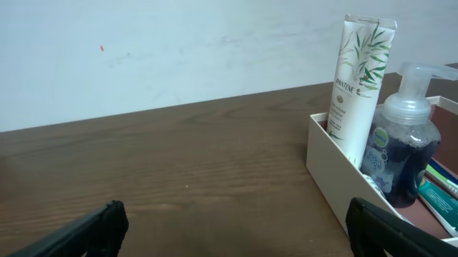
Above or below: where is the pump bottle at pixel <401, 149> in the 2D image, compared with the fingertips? above
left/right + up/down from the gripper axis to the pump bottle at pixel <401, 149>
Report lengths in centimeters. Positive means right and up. (+18, -6)
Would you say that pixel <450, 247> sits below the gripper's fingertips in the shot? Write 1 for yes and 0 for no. 1
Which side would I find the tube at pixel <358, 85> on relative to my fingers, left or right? right
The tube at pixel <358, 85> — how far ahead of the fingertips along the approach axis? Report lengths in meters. 0.16
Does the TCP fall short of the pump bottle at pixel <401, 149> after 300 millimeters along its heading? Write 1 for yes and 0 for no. 0
